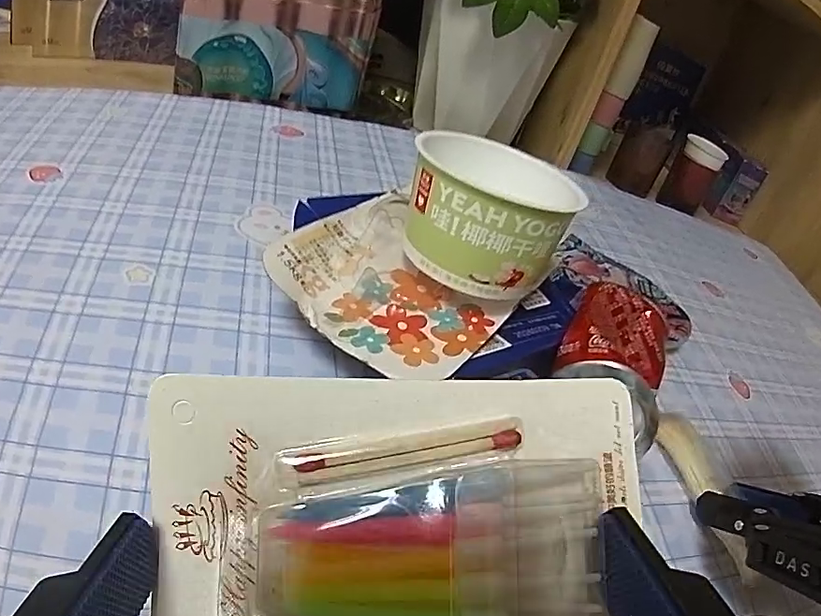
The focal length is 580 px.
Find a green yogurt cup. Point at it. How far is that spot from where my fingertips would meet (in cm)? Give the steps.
Where the fingertips would meet: pixel (367, 503), depth ≈ 13.1 cm
Green yogurt cup: pixel (487, 227), depth ≈ 24.1 cm
Forward = object depth − fingertip depth = 24.1 − 13.1 = 11.0 cm
Right of the fingertips ≈ 5.1 cm
Down from the fingertips ≈ -8.9 cm
Straight-line distance = √(forward² + right² + down²) = √(11.0² + 5.1² + (-8.9)²) = 15.0 cm
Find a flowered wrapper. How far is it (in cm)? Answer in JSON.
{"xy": [403, 316], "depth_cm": 27.3}
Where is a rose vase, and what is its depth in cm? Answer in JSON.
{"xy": [487, 59], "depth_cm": 54.4}
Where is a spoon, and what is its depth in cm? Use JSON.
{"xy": [683, 452], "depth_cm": 30.4}
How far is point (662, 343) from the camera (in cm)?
32.1
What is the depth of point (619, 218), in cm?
57.1
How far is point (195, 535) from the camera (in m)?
0.113
